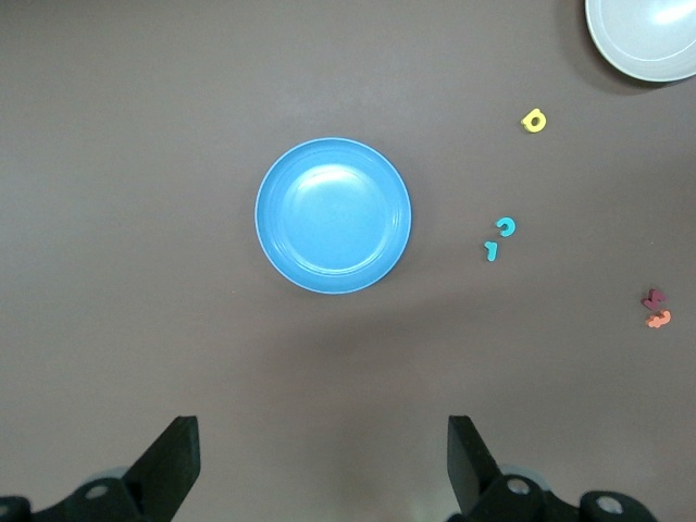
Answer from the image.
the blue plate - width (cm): 19.7
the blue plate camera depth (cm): 54.8
